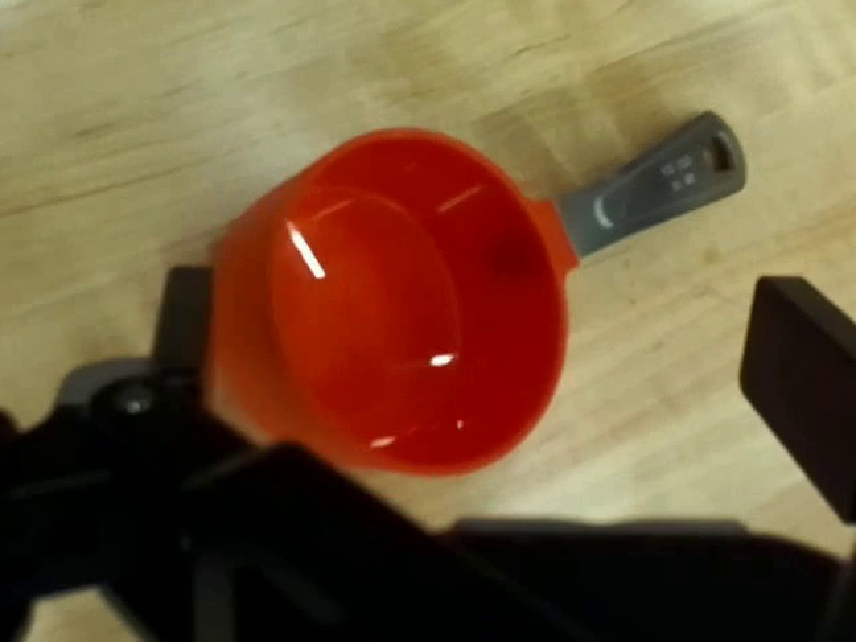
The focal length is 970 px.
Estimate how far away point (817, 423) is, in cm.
13.9
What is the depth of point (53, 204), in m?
0.20
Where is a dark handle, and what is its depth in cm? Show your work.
Position in the image: (686, 173)
Opposite edges: (637, 158), (668, 219)
Span in the image = √((668 − 637)² + (219 − 158)²) = 68 px
True span ≈ 1.6 cm
Depth = focal length × true span ÷ span in the image = 970 × 1.6 ÷ 68 = 22.8 cm
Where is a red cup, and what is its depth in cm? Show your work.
Position in the image: (392, 263)
Opposite edges: (471, 148), (486, 463)
Span in the image = √((486 − 471)² + (463 − 148)²) = 315 px
True span ≈ 5.8 cm
Depth = focal length × true span ÷ span in the image = 970 × 5.8 ÷ 315 = 17.9 cm
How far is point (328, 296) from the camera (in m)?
0.19
